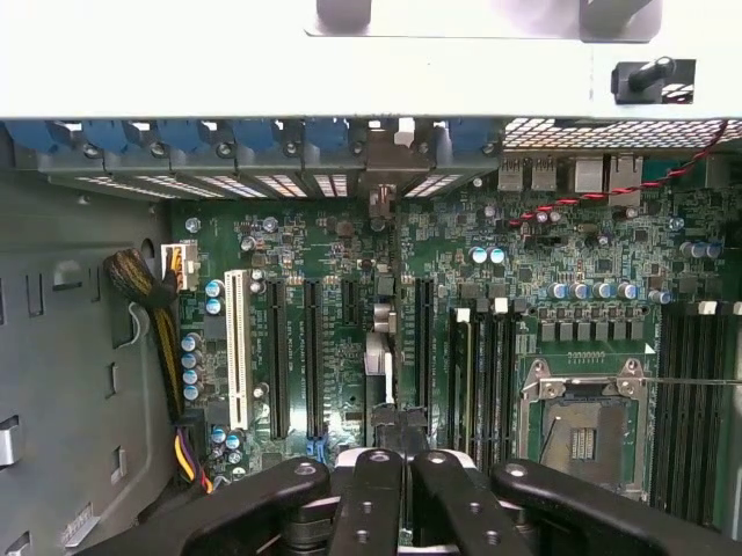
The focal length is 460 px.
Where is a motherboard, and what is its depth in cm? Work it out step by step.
Pixel: (535, 333)
Edge pixels: (182, 342), (728, 348)
Apparent span = sqrt((728 - 182)^2 + (348 - 342)^2) = 546 px
Actual span: about 31.3 cm
Distance from the camera = focal length * actual span / apparent span = 460 * 31.3 / 546 = 26.4 cm
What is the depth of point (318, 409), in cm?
25.8
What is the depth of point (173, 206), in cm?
24.6
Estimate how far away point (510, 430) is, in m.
0.264
